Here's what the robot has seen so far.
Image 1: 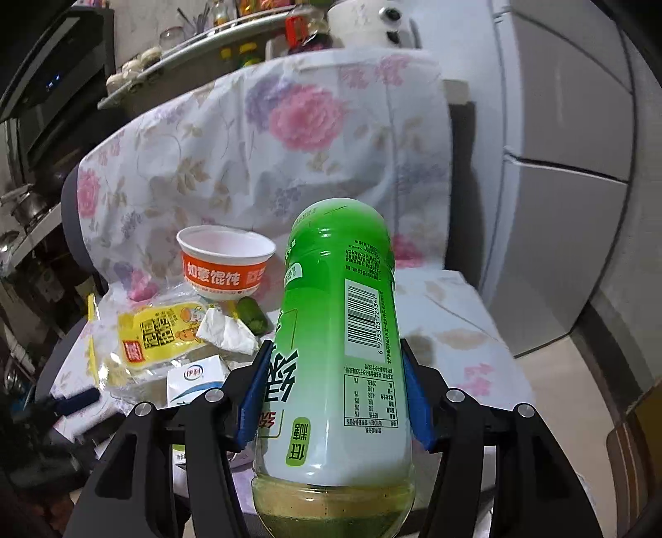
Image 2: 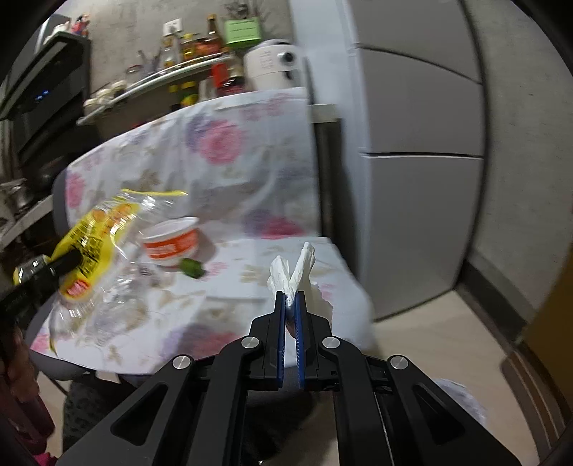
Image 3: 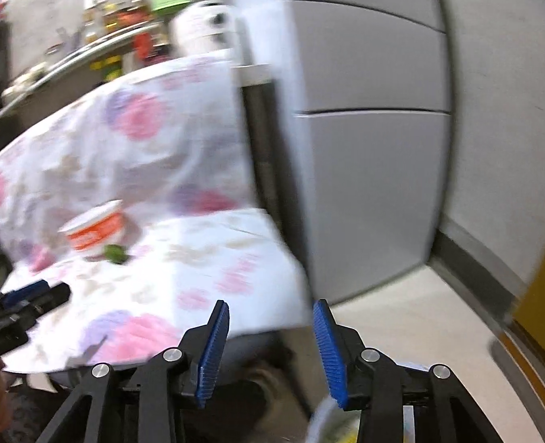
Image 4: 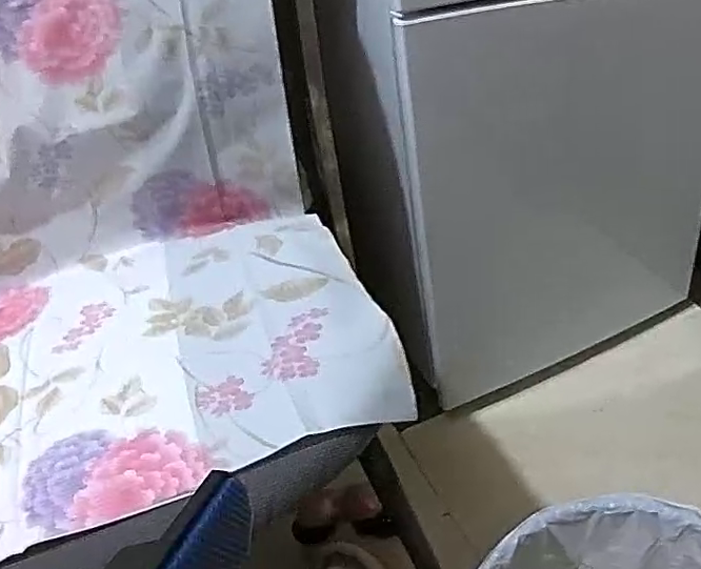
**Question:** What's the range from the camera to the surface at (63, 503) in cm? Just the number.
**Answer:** 39.3

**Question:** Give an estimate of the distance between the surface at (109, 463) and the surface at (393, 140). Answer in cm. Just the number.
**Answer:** 53.3

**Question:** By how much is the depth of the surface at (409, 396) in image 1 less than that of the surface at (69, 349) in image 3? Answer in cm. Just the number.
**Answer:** 12.3

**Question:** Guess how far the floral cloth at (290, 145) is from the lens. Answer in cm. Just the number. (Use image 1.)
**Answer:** 32.7

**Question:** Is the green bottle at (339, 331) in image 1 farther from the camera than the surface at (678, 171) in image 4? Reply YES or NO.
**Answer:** NO.

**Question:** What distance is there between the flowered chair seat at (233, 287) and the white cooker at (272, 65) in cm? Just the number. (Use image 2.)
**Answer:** 71.7

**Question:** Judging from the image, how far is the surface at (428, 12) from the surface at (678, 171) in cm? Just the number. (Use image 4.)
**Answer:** 48.8

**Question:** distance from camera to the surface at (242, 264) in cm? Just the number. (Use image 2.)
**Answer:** 43.0

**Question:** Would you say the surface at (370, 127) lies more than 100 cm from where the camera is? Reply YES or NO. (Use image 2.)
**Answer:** NO.

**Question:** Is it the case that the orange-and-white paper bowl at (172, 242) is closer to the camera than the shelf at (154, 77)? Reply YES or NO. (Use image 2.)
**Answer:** YES.

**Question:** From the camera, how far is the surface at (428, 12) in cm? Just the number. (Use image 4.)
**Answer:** 62.9

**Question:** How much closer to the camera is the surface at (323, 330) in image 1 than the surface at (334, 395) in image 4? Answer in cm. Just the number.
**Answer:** 32.8

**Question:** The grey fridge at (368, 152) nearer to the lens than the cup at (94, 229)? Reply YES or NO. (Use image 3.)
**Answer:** NO.

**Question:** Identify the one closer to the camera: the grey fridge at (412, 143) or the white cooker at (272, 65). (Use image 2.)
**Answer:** grey fridge

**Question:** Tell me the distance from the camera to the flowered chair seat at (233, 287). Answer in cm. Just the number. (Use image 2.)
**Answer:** 36.4

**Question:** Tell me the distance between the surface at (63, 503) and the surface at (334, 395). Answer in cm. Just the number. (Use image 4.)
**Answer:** 20.3

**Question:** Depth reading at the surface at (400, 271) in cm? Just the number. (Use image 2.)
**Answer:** 65.5

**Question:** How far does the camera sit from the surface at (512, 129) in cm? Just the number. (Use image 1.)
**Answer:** 27.8

